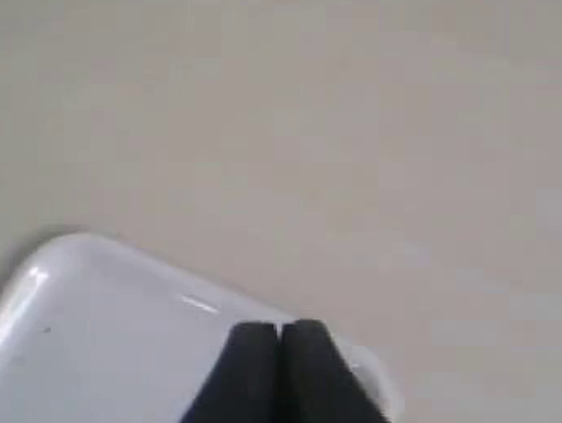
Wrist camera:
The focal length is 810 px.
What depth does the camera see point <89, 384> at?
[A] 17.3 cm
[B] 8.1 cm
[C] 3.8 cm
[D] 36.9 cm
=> D
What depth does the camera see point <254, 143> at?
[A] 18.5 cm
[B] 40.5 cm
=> B
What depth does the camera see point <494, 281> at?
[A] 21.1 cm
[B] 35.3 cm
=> B
